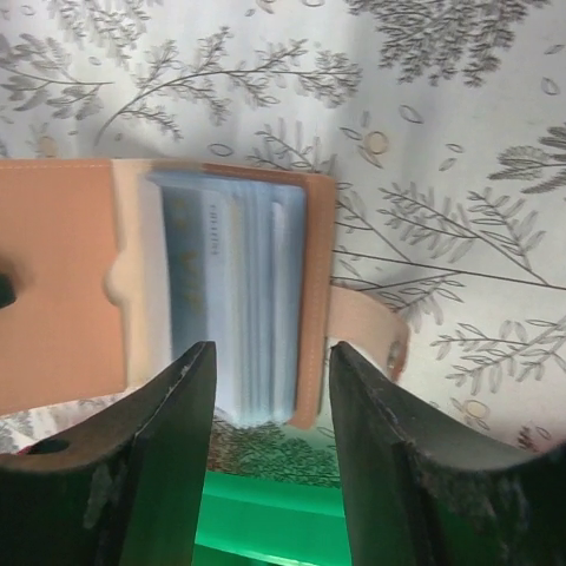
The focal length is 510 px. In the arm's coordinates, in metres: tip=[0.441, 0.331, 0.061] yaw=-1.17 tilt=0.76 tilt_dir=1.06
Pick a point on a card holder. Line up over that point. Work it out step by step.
Card holder: at (51, 217)
Going straight down, the gripper lands at: (344, 299)
Gap right in the image ≈ -0.103 m
Gap up in the image ≈ 0.031 m
Image right, in the arm's axes = (cos(yaw), sin(yaw)) = (cos(-1.17), sin(-1.17)) = (0.390, -0.921)
Image up, in the arm's axes = (-sin(yaw), cos(yaw)) = (0.921, 0.390)
Move = gap right × image right + gap up × image up = -0.103 × (0.390, -0.921) + 0.031 × (0.921, 0.390) = (-0.012, 0.107) m
New position = tip + move = (0.441, 0.331) + (-0.012, 0.107) = (0.429, 0.438) m
Length of the move = √((-0.012)² + 0.107²) = 0.108 m
Lined up already (within 0.02 m)? 0.108 ≥ 0.02, so no
